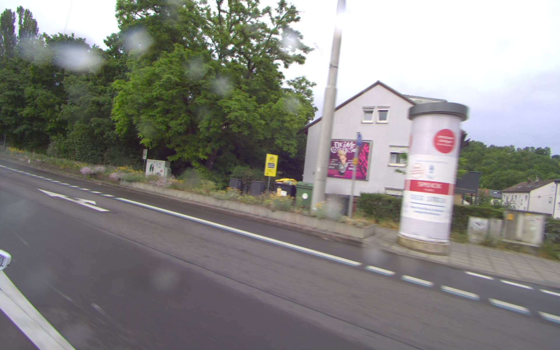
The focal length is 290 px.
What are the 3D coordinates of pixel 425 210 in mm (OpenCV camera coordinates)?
(4193, 784, 8368)

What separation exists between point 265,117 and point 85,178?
39.7 feet

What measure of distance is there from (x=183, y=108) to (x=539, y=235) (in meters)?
17.5

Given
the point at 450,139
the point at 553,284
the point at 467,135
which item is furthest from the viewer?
the point at 467,135

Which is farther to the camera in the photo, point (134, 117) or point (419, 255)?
point (134, 117)

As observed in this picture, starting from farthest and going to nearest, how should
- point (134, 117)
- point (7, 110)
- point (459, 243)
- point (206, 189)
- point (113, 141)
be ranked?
point (7, 110)
point (113, 141)
point (134, 117)
point (206, 189)
point (459, 243)

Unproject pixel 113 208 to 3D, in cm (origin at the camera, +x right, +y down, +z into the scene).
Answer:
(-521, 78, 895)

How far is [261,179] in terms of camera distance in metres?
19.5

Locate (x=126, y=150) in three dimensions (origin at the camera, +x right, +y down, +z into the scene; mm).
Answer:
(-12666, -2516, 23480)

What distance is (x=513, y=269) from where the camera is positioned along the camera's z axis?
7.77 metres

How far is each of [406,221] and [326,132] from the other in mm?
4094

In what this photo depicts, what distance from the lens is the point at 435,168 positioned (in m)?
8.31

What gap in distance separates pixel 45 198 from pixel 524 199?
88.6 metres

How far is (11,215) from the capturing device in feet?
20.9

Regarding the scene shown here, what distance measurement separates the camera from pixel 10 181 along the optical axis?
40.5 ft

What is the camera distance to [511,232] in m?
10.4

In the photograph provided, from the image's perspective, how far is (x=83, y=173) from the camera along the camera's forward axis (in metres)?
17.3

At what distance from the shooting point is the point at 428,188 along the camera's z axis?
8.35m

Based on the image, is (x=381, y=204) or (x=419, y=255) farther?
(x=381, y=204)

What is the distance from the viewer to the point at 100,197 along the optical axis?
1104 centimetres

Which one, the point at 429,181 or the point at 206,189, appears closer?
the point at 429,181

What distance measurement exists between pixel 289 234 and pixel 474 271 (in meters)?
4.82

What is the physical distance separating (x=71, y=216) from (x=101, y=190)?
743 cm
